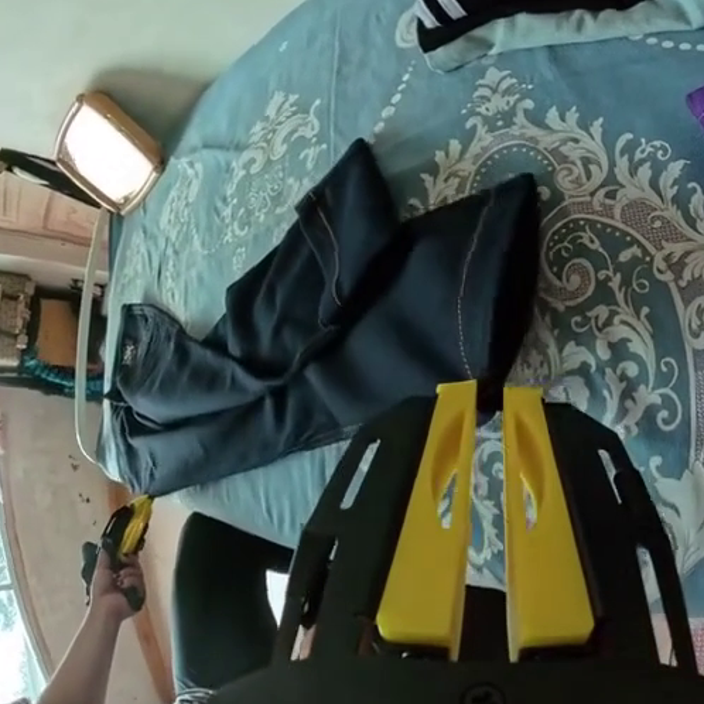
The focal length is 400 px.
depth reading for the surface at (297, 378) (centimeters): 44.1
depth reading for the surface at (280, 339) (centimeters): 46.1
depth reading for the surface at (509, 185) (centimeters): 27.8
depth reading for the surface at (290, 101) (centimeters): 57.4
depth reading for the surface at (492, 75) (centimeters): 31.8
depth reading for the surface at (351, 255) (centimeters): 37.9
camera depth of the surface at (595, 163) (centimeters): 24.1
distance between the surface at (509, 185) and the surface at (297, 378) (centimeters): 28.6
